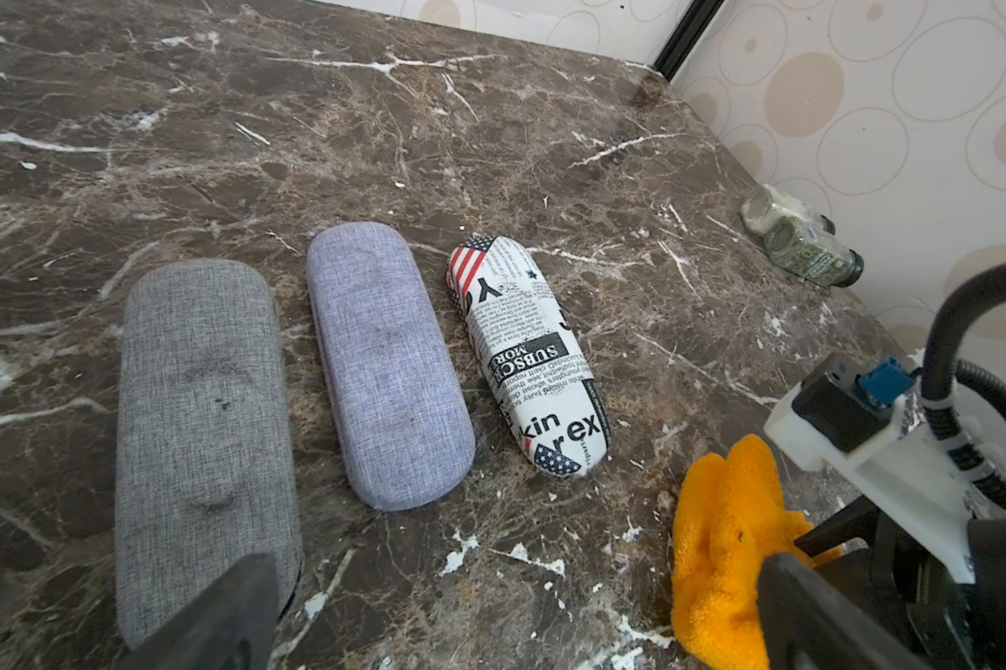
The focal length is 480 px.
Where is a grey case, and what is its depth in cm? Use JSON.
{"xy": [403, 422], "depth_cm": 22.7}
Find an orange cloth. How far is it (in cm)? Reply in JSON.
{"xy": [736, 526], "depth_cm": 26.1}
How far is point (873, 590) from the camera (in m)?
0.21
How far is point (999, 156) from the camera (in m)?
0.54
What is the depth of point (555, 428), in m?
0.26
